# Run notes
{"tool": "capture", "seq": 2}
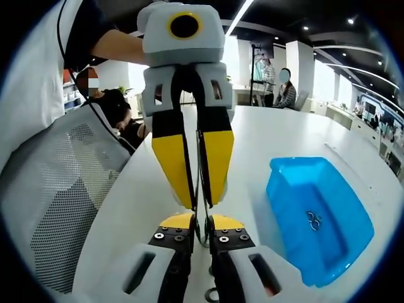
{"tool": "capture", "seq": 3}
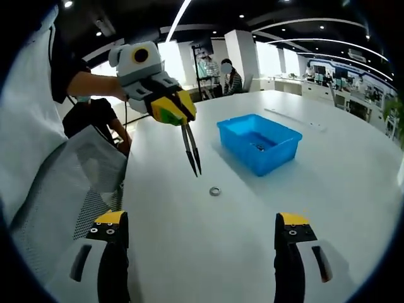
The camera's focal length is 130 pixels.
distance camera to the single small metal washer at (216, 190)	21.0cm
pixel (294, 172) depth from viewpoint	20.1cm
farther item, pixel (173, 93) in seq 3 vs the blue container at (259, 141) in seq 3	the blue container at (259, 141) in seq 3
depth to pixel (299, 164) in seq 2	16.0cm
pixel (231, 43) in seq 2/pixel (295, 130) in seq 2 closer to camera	pixel (295, 130) in seq 2
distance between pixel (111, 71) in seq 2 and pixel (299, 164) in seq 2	500.7cm
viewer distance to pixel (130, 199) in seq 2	17.3cm
